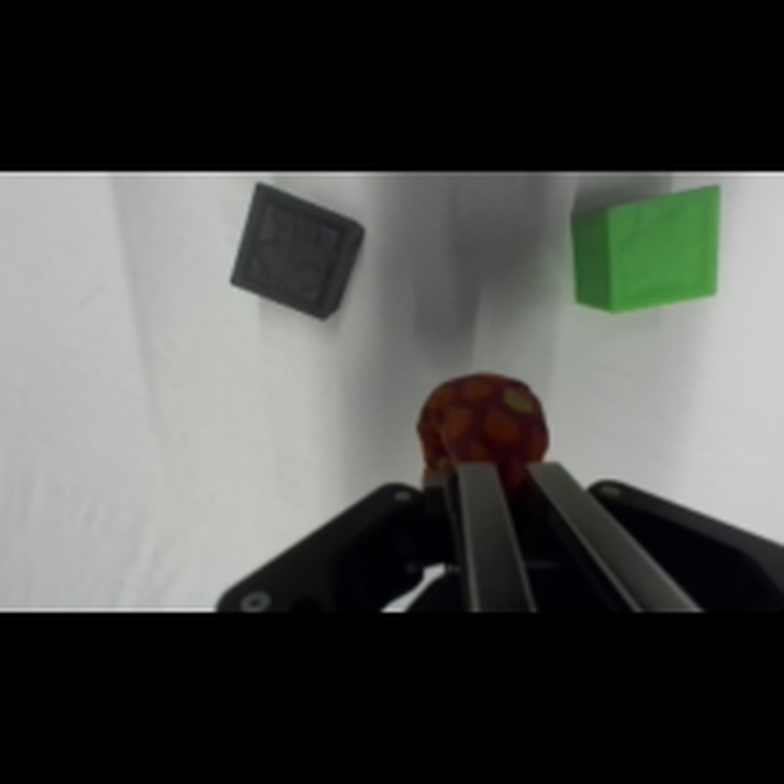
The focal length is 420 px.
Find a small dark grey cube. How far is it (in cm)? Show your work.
Position in the image: (299, 250)
Opposite edges: (277, 299), (314, 205)
Size in the image = sqrt((314 - 277)^2 + (299 - 205)^2) = 101 px
Actual size ≈ 5.3 cm
Depth = focal length * actual size / size in the image = 420 * 5.3 / 101 = 22.0 cm
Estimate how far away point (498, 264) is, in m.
0.28
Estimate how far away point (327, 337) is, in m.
0.29
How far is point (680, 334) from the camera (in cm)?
28.7
